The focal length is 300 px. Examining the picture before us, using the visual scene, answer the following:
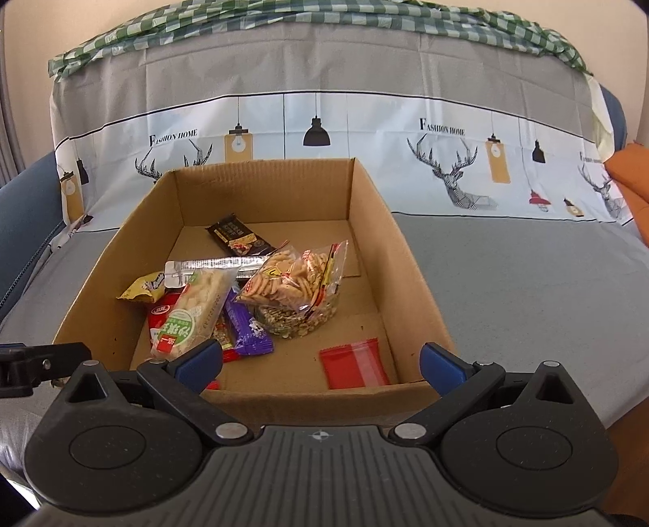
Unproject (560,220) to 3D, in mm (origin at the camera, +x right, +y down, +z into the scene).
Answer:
(576, -124, 555)

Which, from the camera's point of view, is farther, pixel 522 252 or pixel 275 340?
pixel 522 252

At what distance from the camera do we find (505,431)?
50mm

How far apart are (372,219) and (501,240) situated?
302 mm

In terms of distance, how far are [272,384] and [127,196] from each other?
563mm

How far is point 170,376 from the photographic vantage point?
80 mm

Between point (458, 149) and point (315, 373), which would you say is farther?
point (458, 149)

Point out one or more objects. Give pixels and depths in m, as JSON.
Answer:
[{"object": "deer-print cloth", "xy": [446, 162], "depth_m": 0.622}, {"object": "green-and-white puffed bar", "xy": [191, 312], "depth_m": 0.263}, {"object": "open cardboard box", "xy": [410, 260], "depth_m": 0.232}, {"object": "flat red sachet", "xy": [353, 363], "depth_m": 0.261}, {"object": "purple packet", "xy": [248, 324], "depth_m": 0.282}]

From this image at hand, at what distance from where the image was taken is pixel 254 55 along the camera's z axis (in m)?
0.512

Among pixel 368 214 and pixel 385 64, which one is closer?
pixel 368 214

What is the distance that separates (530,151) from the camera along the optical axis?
2.070ft

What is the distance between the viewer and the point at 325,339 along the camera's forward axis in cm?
29.5

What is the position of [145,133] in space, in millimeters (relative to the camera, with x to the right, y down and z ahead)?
(-393, -310, 547)

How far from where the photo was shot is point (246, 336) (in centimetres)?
27.4

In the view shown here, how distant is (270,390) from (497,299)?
312 mm

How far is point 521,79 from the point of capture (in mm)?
572

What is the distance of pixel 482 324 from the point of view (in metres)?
0.330

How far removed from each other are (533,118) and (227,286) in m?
0.875
